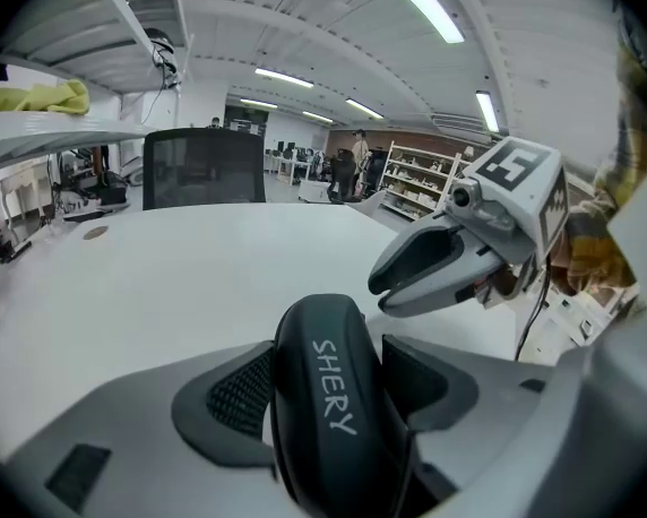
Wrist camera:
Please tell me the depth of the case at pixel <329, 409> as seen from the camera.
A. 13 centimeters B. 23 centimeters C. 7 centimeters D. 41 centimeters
C
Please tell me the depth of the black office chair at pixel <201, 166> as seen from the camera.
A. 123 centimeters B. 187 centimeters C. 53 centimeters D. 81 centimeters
C
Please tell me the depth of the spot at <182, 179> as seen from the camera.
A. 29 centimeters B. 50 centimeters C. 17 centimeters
B
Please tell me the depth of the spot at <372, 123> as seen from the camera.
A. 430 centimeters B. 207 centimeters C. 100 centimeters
A
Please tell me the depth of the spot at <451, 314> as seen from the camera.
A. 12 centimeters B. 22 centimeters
B
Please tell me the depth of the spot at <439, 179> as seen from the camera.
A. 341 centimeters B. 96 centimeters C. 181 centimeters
A
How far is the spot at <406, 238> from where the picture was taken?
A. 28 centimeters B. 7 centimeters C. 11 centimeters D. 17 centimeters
D
